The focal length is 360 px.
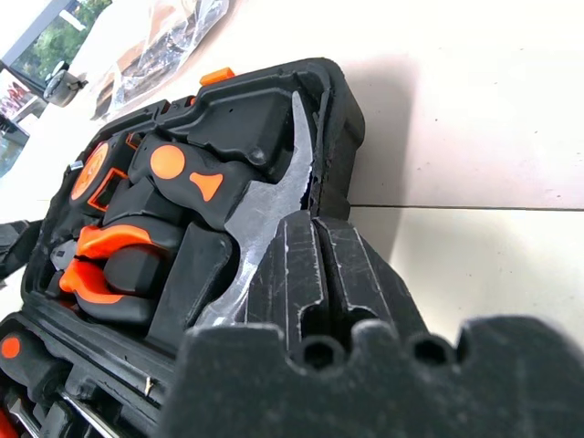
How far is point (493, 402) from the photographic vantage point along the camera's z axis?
0.131 feet

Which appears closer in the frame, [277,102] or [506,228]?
[506,228]

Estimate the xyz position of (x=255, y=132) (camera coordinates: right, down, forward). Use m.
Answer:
(-0.014, -0.036, 0.157)

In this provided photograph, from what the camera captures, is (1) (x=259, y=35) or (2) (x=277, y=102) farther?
(1) (x=259, y=35)

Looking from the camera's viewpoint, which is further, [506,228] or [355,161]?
[355,161]

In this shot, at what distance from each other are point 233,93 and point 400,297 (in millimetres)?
146

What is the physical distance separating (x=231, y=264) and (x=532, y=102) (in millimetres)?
124

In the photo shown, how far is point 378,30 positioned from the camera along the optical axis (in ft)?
0.610

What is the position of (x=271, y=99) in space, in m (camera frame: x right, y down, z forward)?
(-0.008, -0.053, 0.162)

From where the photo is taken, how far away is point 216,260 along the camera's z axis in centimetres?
15.0

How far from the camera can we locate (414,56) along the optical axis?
163 millimetres

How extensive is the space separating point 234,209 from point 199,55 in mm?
227

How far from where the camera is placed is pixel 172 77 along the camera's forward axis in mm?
313

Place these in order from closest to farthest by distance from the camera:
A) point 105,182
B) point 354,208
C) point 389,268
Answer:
point 389,268, point 354,208, point 105,182

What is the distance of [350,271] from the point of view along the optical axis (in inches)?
2.69

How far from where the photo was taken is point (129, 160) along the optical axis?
240 millimetres

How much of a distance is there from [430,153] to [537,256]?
0.173 ft

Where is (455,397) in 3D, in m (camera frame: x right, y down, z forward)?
(0.019, 0.021, 0.041)

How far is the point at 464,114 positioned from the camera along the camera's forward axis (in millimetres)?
135

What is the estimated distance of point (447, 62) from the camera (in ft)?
0.493

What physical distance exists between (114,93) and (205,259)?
26.7cm

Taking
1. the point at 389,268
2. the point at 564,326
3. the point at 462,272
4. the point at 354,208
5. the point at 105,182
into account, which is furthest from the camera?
the point at 105,182

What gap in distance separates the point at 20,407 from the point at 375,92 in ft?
0.828
